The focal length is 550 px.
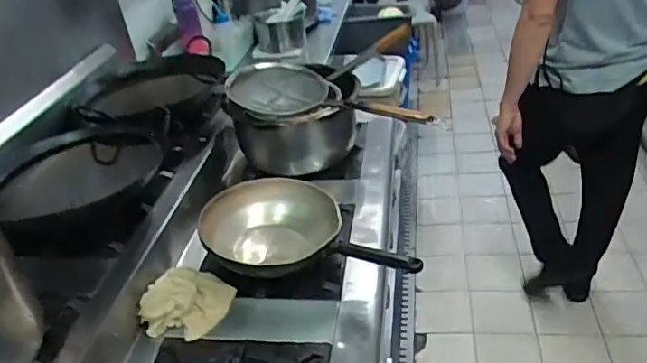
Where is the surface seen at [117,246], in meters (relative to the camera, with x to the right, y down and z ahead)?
(-0.406, 0.128, 1.077)

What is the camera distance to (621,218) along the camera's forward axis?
2.392 meters

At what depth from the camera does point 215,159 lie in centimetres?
152.6

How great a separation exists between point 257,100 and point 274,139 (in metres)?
0.128

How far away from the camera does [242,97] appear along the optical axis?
1413 millimetres

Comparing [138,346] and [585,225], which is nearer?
[138,346]

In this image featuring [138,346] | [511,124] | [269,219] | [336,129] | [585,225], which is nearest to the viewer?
[138,346]

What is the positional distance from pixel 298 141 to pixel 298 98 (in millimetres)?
123

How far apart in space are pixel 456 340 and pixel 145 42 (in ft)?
5.318

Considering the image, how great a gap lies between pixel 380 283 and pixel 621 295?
5.428 ft

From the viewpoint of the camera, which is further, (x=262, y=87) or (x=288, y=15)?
(x=288, y=15)

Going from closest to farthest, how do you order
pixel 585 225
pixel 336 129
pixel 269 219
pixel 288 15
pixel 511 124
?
pixel 269 219, pixel 336 129, pixel 511 124, pixel 288 15, pixel 585 225

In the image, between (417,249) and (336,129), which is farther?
(417,249)

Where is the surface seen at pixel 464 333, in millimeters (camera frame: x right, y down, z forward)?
(542, 583, 2088)

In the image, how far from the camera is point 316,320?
1.008m

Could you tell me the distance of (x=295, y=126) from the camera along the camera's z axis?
1.366 meters

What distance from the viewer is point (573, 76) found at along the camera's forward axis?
5.234 ft

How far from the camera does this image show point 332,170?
1.526 metres

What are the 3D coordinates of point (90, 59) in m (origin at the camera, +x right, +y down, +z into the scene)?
(-0.787, -0.414, 1.845)

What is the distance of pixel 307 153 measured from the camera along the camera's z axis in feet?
4.737

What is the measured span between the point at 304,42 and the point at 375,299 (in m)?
1.510

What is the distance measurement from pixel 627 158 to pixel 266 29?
1534 millimetres

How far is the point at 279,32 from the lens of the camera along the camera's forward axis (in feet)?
6.874
